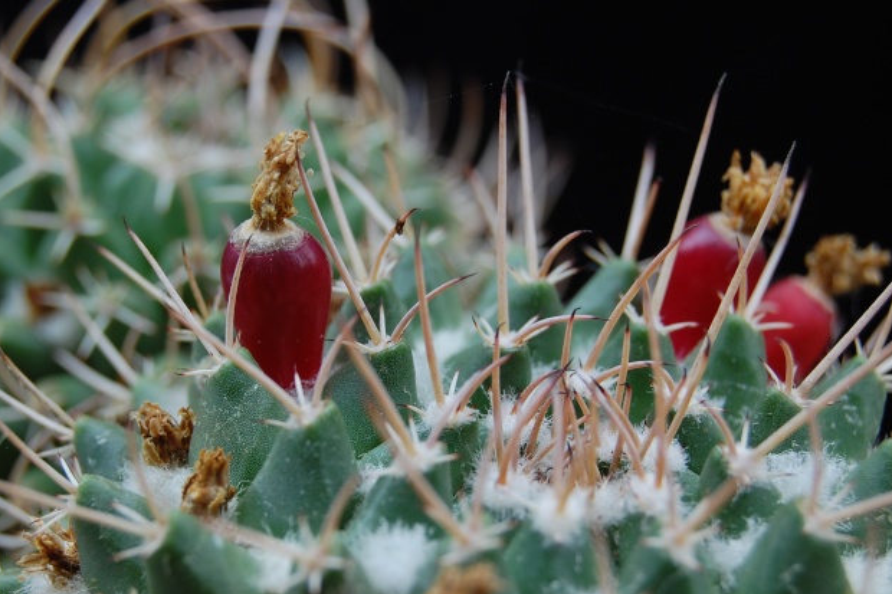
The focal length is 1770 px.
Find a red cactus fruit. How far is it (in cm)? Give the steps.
Pixel: (278, 275)
Edge pixels: (272, 140), (287, 387)
Apparent span = √((287 − 272)² + (387 − 140)²) = 247 px
Physical span ≈ 1.5 cm
Depth = focal length × physical span ÷ apparent span = 1770 × 1.5 ÷ 247 = 10.7 cm
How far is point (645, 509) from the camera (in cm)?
9.9
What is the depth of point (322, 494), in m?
0.101
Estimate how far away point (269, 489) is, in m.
0.103
